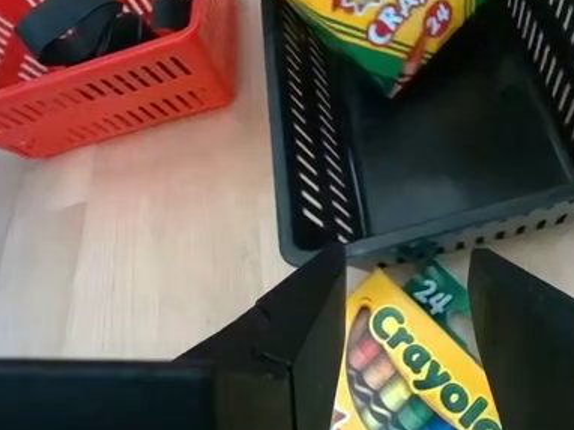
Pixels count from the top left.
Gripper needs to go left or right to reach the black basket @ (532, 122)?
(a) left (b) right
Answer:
b
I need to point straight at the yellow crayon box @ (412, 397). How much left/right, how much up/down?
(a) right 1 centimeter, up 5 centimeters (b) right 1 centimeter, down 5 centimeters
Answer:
b
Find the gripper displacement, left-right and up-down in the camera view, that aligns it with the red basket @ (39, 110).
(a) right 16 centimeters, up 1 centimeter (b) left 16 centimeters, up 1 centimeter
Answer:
b
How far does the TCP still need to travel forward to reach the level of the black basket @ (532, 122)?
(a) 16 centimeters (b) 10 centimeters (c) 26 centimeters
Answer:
b
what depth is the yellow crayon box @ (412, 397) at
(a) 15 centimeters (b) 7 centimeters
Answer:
a
